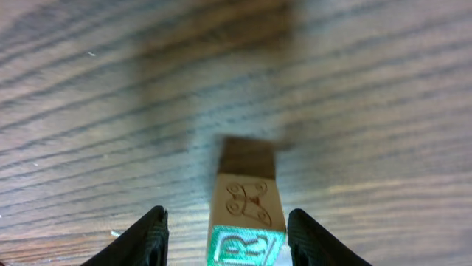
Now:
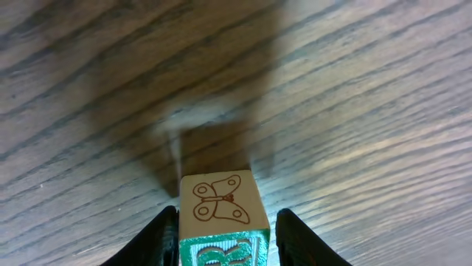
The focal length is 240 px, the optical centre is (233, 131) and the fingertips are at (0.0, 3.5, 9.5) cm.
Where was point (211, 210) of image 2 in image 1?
[240, 207]
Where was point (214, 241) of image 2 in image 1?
[239, 232]
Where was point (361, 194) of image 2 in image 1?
[364, 222]
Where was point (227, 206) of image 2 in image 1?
[254, 207]
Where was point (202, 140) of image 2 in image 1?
[242, 147]
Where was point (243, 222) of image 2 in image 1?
[265, 223]
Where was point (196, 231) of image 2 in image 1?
[227, 221]
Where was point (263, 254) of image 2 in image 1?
[275, 252]
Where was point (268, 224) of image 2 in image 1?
[285, 229]
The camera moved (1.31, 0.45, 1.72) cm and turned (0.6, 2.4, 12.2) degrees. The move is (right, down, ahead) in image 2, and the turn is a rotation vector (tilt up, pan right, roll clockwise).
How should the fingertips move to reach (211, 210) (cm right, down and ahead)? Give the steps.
Same point in image 1: (240, 207)
Lens distortion: small
With the camera's turn undone = (240, 207) rotated by (-0.6, -2.4, -12.2) degrees = (246, 207)
Parallax in x = 246 - 211 = 35 px
Pixels from centre = 246 - 233 = 13 px
Depth = (focal length · move right - pixels from centre · move ahead) / parallax = (240 · 1.31 - 13 · 1.72) / 35 = (314.4 - 22.36) / 35 = 292.04 / 35 = 8.3 cm
Right of the camera = (x - centre x) · depth / focal length = (211 - 233) · 8.3 / 240 = -0.8 cm
Down from the camera = (y - centre y) · depth / focal length = (210 - 131) · 8.3 / 240 = 2.7 cm
From the fingertips = (right, down, depth) - fingertips = (-0.8, 2.7, 8.3) - (0.0, 3.5, 9.5) = (-0.8, -0.8, -1.2) cm
Would the fingertips close on that exact spot? maybe
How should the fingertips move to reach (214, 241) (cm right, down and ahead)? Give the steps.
Same point in image 1: (239, 232)
Lens distortion: small
With the camera's turn undone = (239, 232) rotated by (-0.6, -2.4, -12.2) degrees = (251, 232)
Parallax in x = 251 - 214 = 37 px
Pixels from centre = 251 - 233 = 18 px
Depth = (focal length · move right - pixels from centre · move ahead) / parallax = (240 · 1.31 - 18 · 1.72) / 37 = (314.4 - 30.96) / 37 = 283.44 / 37 = 7.7 cm
Right of the camera = (x - centre x) · depth / focal length = (214 - 233) · 7.7 / 240 = -0.6 cm
Down from the camera = (y - centre y) · depth / focal length = (241 - 131) · 7.7 / 240 = 3.5 cm
From the fingertips = (right, down, depth) - fingertips = (-0.6, 3.5, 7.7) - (0.0, 3.5, 9.5) = (-0.6, 0.0, -1.8) cm
Would the fingertips close on that exact spot? yes
